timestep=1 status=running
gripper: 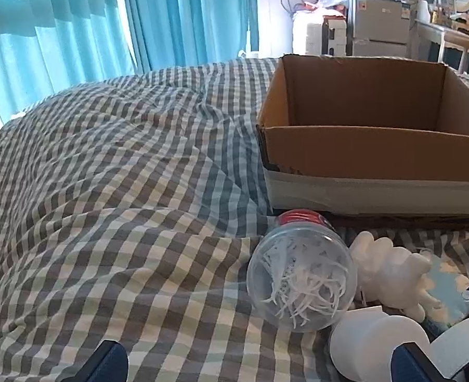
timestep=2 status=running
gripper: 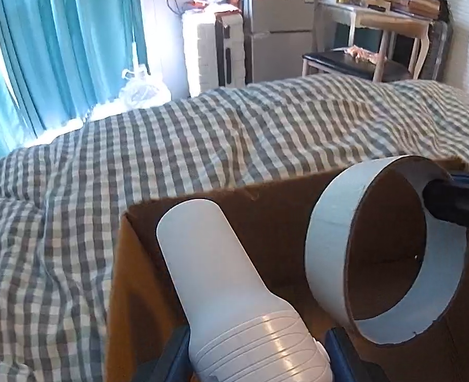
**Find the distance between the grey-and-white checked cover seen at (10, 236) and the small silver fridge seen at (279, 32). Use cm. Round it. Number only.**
177

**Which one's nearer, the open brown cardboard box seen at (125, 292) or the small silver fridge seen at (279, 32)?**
open brown cardboard box

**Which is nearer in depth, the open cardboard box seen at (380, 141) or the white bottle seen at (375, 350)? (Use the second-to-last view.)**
white bottle

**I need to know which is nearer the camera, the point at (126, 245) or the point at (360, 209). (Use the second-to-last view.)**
point at (126, 245)

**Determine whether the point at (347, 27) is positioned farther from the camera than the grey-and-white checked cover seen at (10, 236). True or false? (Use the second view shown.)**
true

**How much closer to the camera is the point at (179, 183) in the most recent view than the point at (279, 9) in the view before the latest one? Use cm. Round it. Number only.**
168

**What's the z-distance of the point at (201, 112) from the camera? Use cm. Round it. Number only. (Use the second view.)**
46

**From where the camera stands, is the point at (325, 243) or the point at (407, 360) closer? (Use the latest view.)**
point at (325, 243)

